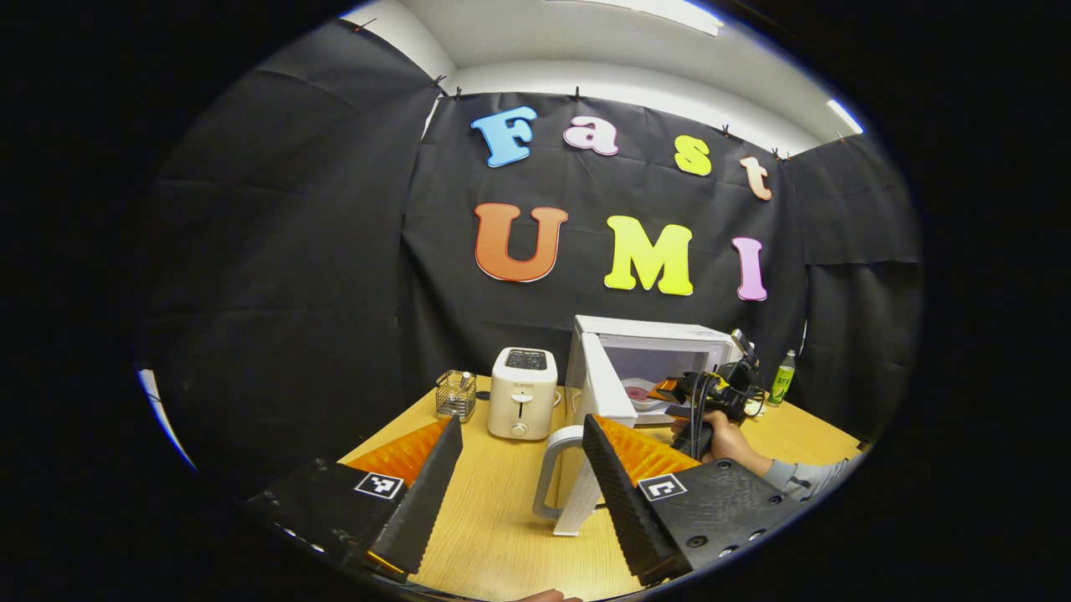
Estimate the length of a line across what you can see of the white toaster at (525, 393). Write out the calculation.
Physical size ~ 11.2 cm
Edges: (490, 390), (554, 397)
Apparent size = sqrt((554 - 490)**2 + (397 - 390)**2) = 64 px
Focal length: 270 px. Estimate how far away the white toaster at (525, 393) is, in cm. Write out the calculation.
Depth = focal length * physical size / apparent size = 270 * 11.2 / 64 = 47.2 cm
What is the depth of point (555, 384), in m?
0.447
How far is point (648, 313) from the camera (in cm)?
83.3
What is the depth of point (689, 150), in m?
0.795
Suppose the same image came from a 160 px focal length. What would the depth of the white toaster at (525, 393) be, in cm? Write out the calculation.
Depth = focal length * physical size / apparent size = 160 * 11.2 / 64 = 28.0 cm
